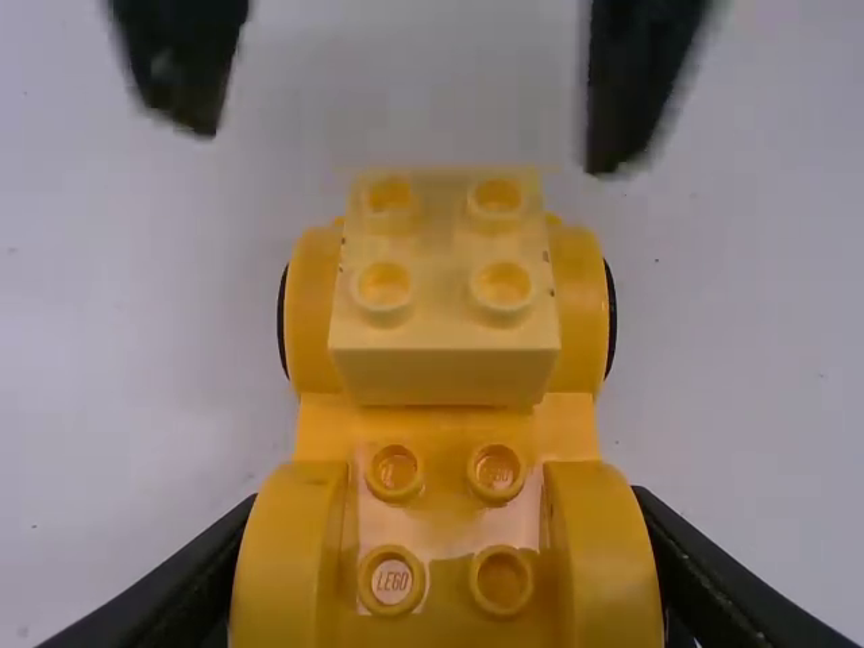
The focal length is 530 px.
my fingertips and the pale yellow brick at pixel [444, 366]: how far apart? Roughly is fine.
roughly 35 millimetres
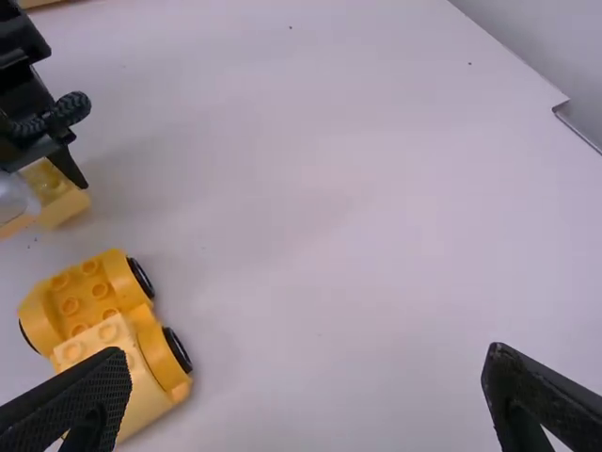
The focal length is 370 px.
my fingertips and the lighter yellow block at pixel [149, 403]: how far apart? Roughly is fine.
roughly 112 millimetres
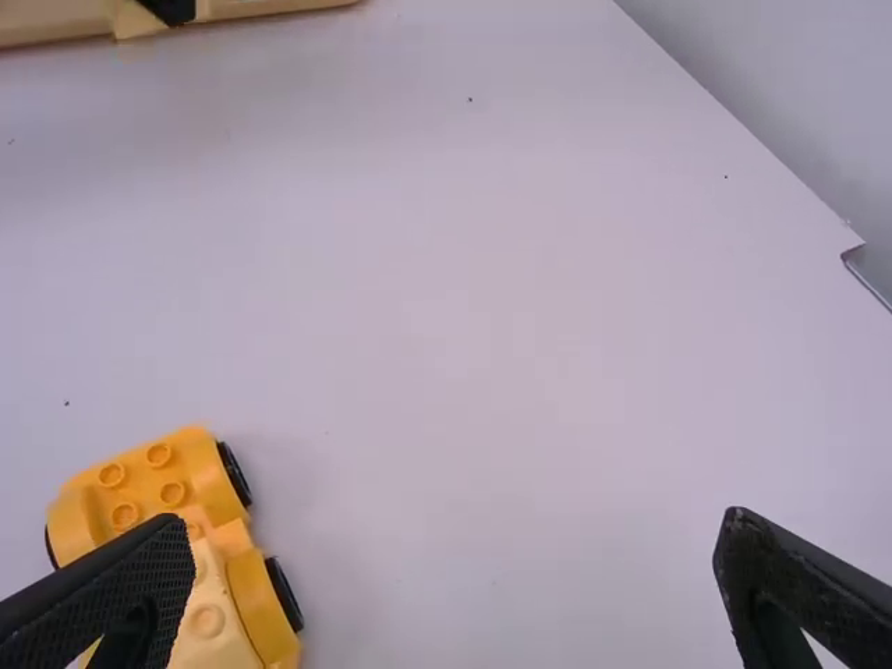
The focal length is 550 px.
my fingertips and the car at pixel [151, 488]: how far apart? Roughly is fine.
roughly 145 millimetres
